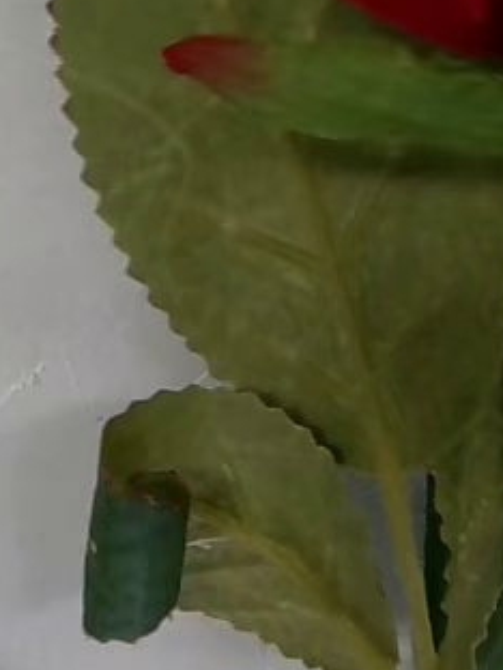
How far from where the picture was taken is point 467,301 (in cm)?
8.1

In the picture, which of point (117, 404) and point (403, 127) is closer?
point (403, 127)

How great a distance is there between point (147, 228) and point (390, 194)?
2.5 cm

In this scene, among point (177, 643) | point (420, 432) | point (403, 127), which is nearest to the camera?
point (403, 127)

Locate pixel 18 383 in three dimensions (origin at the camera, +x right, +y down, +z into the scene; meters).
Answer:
(-0.027, 0.005, 0.098)

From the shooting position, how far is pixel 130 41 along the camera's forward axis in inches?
3.08

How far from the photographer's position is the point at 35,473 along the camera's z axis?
0.102 meters

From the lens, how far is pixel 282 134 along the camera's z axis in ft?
0.263

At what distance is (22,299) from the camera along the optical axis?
95 millimetres

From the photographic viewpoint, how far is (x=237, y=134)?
0.081 metres

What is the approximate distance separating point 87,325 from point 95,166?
0.063ft

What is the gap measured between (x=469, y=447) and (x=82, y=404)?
4.3 cm

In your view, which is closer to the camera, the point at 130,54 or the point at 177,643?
the point at 130,54

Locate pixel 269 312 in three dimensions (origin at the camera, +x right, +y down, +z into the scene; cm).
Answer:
(0.2, -0.2, 8.6)

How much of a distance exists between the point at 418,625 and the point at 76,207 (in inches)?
2.16

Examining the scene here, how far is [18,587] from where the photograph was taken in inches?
4.24

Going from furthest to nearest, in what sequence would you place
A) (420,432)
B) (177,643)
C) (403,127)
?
(177,643) > (420,432) > (403,127)

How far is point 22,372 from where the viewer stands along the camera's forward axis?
0.320ft

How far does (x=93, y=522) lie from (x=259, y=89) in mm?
47

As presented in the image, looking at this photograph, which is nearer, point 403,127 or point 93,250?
point 403,127

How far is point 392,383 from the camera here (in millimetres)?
83

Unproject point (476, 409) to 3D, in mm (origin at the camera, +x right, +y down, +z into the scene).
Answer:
(21, 7, 82)
